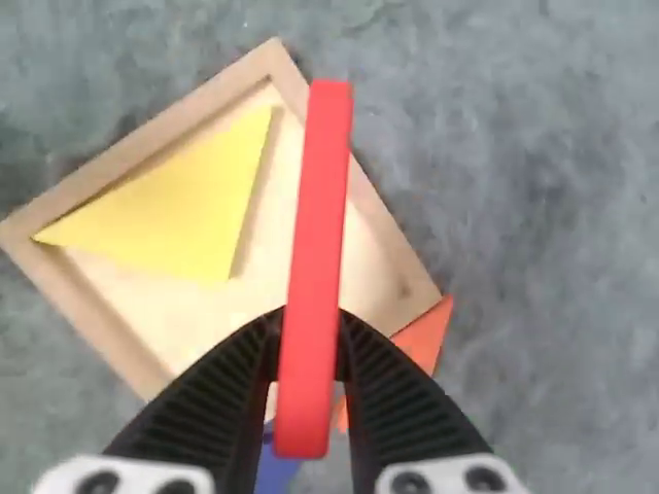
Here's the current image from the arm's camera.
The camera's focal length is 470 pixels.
(1) How far is point (350, 179) from where the picture was taken?
Solution: 0.182 metres.
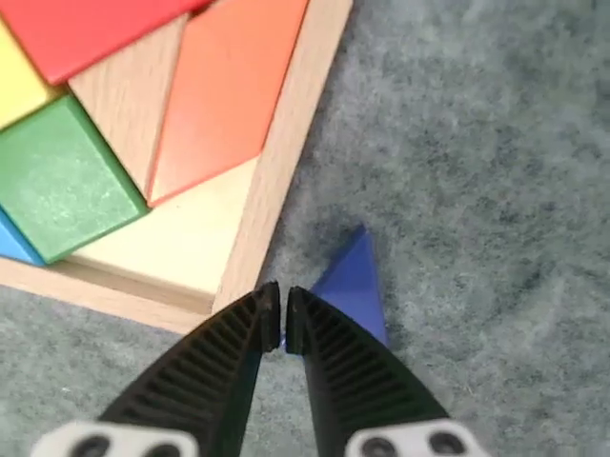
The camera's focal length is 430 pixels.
(2) How far is point (552, 261) from where the picture was taken?
Solution: 0.132 metres.
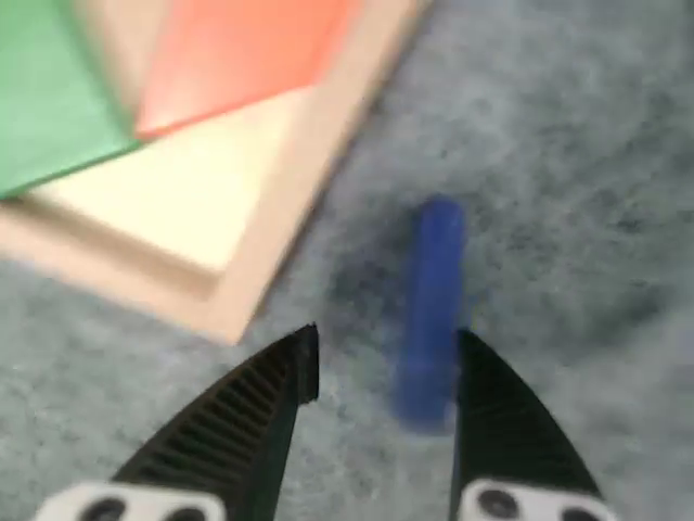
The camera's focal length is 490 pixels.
(3) How far is point (18, 433) from where the picture was taken?
Solution: 0.154 metres.
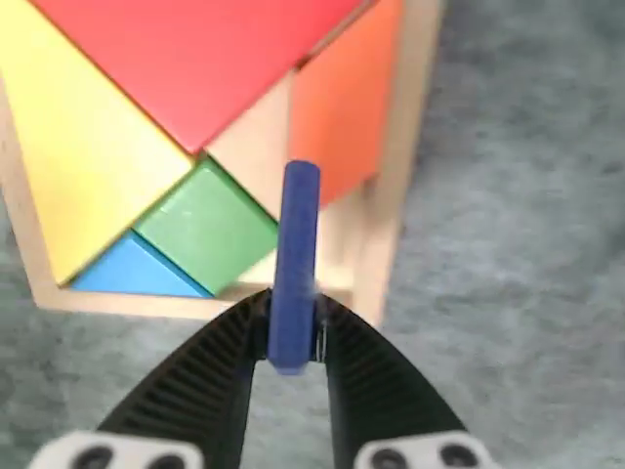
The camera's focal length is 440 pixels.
(4) How far is point (213, 106) from where the picture was taken?
Solution: 0.122 metres.
